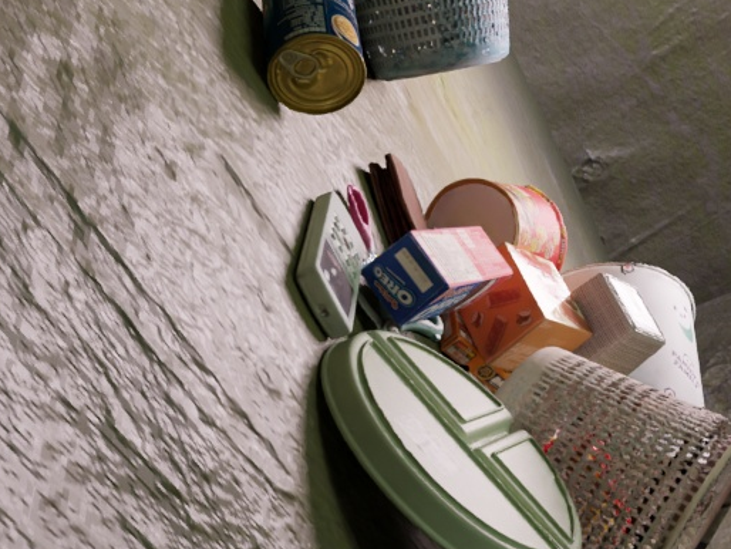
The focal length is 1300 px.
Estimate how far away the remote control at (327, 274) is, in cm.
95.3
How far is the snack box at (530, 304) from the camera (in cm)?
126.1
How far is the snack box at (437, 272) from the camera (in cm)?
109.2
